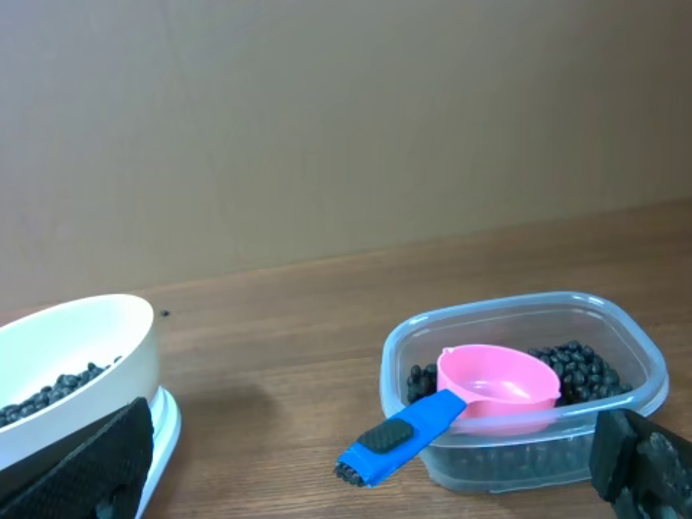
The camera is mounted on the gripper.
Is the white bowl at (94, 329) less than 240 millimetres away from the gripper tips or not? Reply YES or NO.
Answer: NO
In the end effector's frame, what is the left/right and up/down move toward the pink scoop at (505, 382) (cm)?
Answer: Right 8.0 centimetres; down 12.7 centimetres
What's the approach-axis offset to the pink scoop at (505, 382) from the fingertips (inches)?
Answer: 6.7 inches
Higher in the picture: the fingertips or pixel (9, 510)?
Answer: The fingertips
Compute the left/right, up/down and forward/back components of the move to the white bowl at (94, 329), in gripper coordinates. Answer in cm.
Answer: Left 24.9 centimetres; down 15.1 centimetres; forward 26.6 centimetres
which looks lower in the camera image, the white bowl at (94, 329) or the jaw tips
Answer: The jaw tips
